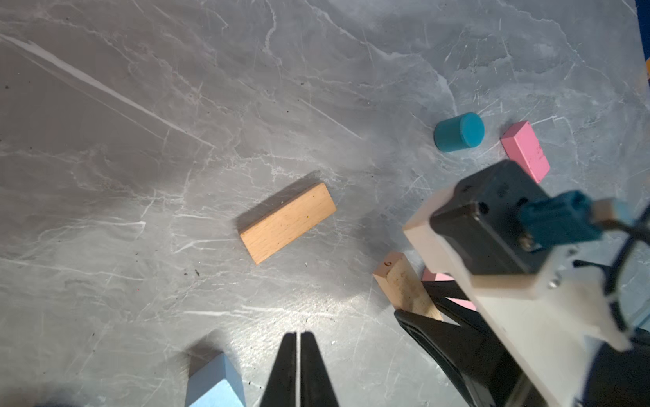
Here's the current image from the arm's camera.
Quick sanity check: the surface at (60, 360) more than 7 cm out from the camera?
yes
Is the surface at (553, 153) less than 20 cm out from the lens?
no
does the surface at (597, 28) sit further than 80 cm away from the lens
no
